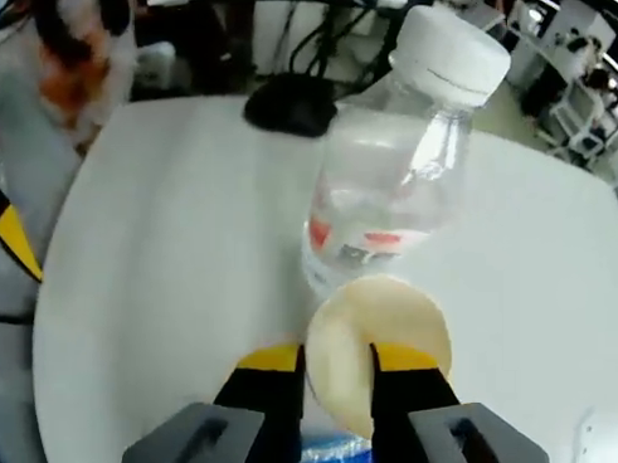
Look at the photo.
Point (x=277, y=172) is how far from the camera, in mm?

It's 236 millimetres away.

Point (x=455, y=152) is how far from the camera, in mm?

It's 73 millimetres away.

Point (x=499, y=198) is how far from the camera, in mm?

It's 263 millimetres away.

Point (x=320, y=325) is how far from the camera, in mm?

It's 106 millimetres away.

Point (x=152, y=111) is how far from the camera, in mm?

It's 263 millimetres away.

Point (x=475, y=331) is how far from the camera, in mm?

It's 184 millimetres away.

